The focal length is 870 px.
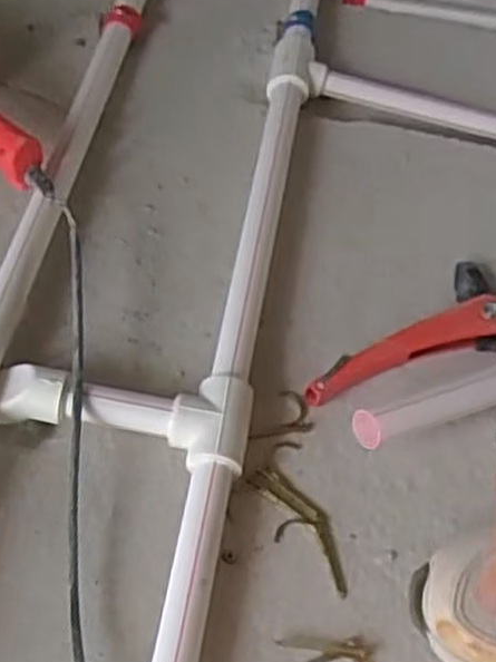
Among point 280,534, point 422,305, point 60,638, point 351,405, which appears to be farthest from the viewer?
point 422,305

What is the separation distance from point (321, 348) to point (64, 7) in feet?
1.501

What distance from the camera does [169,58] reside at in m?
0.811

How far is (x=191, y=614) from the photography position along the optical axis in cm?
48.7

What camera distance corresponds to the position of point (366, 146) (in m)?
0.787

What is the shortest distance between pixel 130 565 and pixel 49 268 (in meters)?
0.241

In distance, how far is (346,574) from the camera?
1.777ft

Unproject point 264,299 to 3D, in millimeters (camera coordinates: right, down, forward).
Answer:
(12, -23, 660)

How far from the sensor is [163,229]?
0.691 meters

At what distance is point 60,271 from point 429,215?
318 mm

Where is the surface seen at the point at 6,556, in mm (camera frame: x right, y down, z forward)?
(-150, 140, 516)

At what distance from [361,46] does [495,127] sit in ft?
0.546

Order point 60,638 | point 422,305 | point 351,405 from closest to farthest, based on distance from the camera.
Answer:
point 60,638 < point 351,405 < point 422,305

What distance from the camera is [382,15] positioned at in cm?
90.0

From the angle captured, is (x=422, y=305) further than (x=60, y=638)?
Yes

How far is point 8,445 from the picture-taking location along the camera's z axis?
0.578 meters

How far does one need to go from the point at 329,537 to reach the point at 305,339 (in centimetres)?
16.0

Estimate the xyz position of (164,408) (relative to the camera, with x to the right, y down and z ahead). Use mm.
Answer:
(-55, 51, 561)

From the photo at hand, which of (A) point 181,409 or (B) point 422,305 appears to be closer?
(A) point 181,409

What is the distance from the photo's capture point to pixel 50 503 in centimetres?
53.9

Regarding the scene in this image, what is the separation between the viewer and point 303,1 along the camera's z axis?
88.0 centimetres

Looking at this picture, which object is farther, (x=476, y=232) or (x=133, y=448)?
(x=476, y=232)

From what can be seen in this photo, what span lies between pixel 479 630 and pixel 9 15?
26.65 inches
